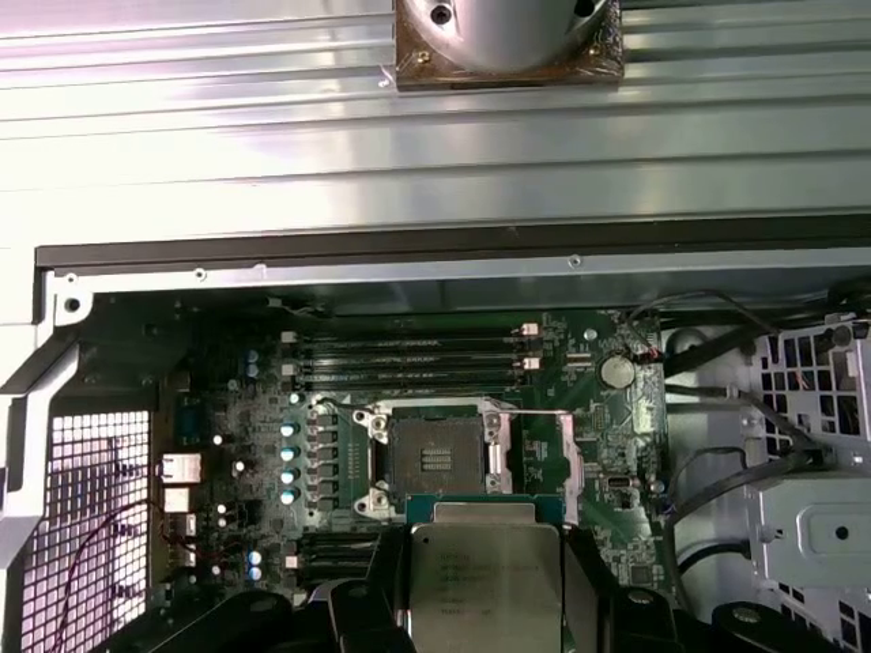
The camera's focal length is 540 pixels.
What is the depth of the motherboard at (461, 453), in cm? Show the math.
Actual span ~ 30.2 cm
Edges: (162, 460), (665, 449)
Span in pixels = sqrt((665 - 162)**2 + (460 - 449)**2) = 503 px
Depth = focal length * actual span / span in pixels = 540 * 30.2 / 503 = 32.4 cm
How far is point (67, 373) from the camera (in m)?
0.214
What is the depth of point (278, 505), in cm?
33.7
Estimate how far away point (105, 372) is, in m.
0.247
